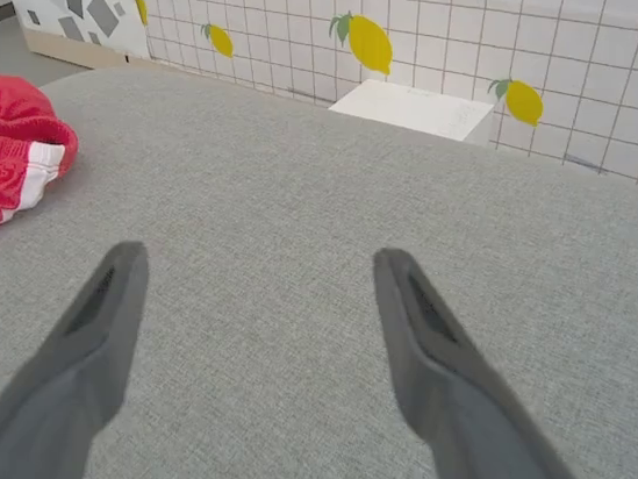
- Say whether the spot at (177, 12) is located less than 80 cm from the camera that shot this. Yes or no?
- No.
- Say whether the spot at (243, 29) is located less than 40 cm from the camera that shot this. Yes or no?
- No.
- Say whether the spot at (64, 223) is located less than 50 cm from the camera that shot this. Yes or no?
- Yes.
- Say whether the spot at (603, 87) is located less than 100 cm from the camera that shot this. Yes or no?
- Yes.
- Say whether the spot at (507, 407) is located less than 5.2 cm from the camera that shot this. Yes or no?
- No.
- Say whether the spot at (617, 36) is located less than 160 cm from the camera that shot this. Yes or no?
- Yes.
